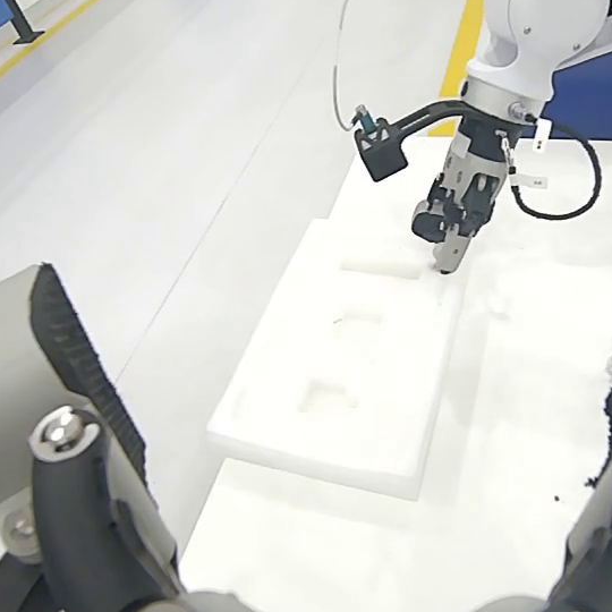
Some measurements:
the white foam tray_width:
20.0 centimetres
